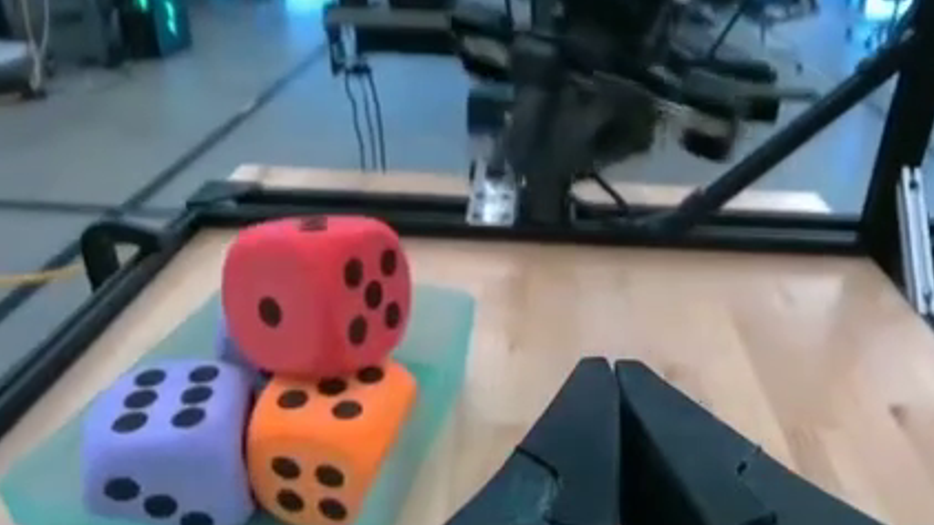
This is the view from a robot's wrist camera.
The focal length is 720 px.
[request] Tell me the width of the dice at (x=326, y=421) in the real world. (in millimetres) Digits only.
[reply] 76
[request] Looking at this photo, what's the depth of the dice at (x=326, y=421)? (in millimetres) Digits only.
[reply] 378
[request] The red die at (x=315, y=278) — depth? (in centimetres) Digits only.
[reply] 37.2
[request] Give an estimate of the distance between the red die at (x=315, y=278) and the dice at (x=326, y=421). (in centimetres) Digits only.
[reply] 7.6
